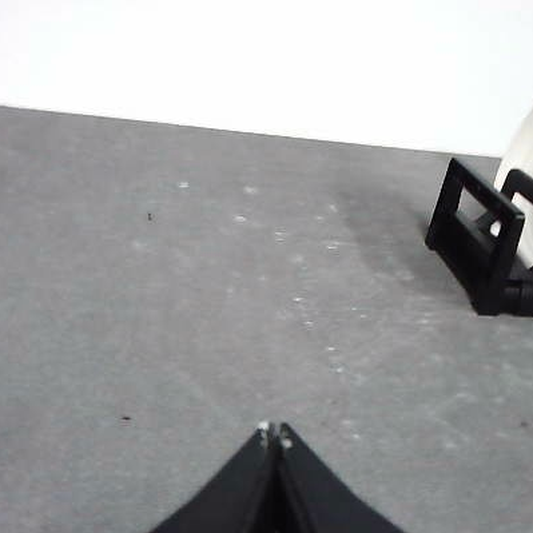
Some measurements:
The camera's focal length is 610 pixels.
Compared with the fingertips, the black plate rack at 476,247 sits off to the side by 15.7 centimeters right.
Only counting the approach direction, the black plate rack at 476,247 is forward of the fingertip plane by 34.8 centimeters.
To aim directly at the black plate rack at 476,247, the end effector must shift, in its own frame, down.
